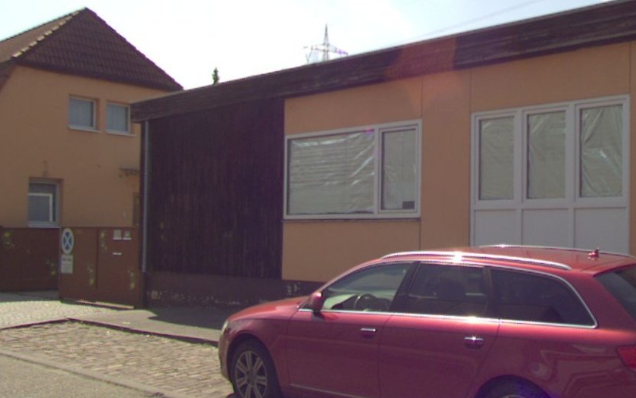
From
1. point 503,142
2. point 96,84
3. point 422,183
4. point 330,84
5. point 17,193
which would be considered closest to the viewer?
point 503,142

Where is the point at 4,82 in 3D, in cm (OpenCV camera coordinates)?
(-882, -322, 2256)

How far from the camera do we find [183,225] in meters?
14.7

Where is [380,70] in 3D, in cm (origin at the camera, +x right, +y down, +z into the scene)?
(96, -188, 1130)

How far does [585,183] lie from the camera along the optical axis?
8.92 m

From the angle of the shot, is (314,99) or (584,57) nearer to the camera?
(584,57)

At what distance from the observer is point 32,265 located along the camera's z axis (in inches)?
851

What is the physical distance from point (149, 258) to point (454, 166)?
24.9ft

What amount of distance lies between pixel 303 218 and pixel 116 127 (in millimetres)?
14100

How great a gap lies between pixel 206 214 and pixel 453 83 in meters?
5.79

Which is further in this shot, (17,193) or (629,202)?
(17,193)

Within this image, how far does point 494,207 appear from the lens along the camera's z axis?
31.9 feet

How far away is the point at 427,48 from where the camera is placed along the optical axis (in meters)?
10.4

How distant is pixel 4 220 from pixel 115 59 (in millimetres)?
6402

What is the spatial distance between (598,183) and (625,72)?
50.5 inches

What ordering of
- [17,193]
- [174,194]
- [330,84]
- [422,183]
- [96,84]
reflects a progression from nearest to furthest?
[422,183], [330,84], [174,194], [17,193], [96,84]

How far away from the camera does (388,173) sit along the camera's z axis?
36.6 feet

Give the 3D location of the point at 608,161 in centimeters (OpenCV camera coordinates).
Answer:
(343, -43, 865)

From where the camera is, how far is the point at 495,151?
9.77 meters

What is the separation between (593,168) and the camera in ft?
28.8

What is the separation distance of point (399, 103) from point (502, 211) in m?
2.34

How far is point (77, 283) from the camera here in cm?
1776

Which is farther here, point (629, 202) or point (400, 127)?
point (400, 127)
